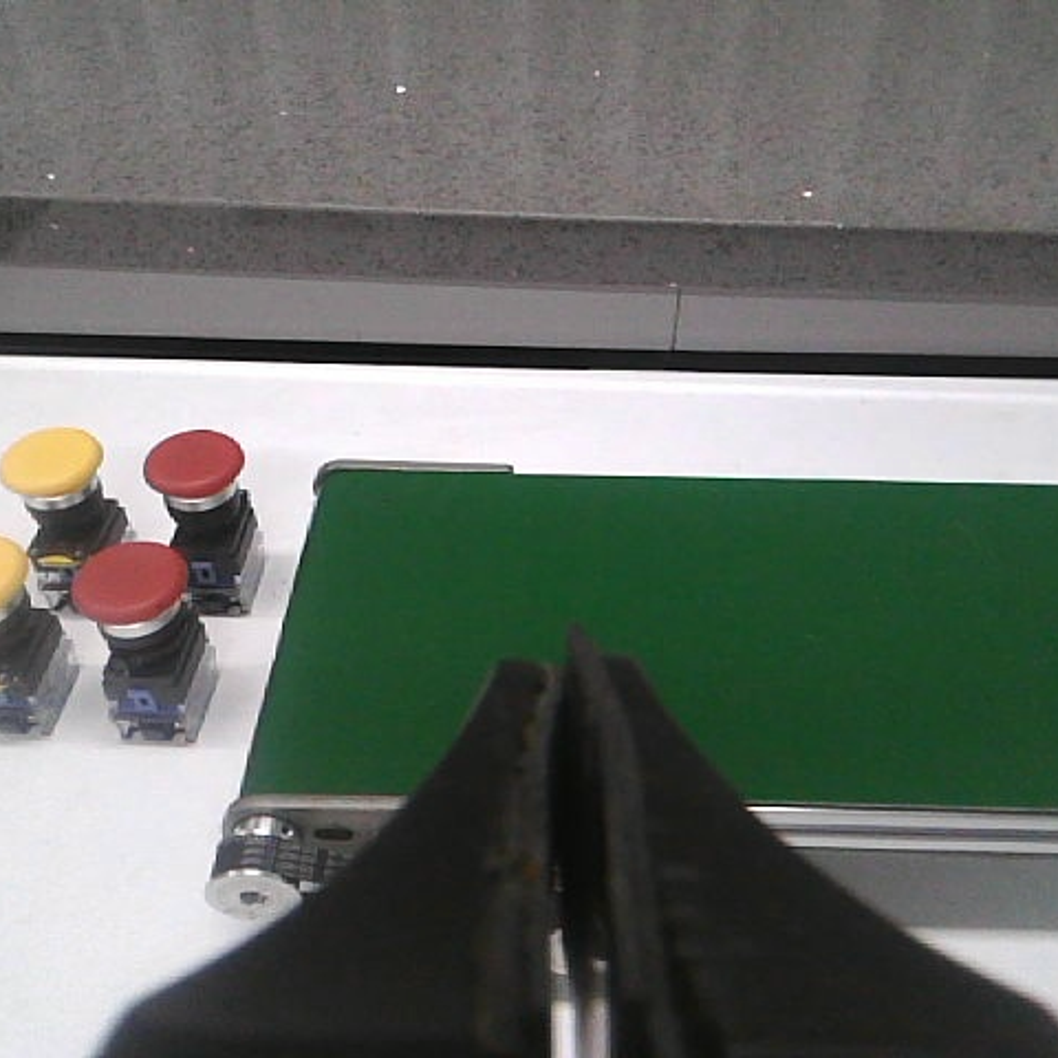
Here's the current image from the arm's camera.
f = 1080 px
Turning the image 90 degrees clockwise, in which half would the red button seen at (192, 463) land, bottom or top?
top

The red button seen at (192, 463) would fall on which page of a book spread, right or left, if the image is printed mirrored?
right

